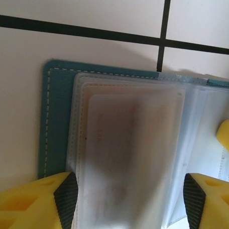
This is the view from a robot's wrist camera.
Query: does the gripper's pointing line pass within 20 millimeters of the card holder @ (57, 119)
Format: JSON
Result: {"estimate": false}
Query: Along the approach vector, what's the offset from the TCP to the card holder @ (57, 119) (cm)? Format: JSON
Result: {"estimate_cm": 0.7}
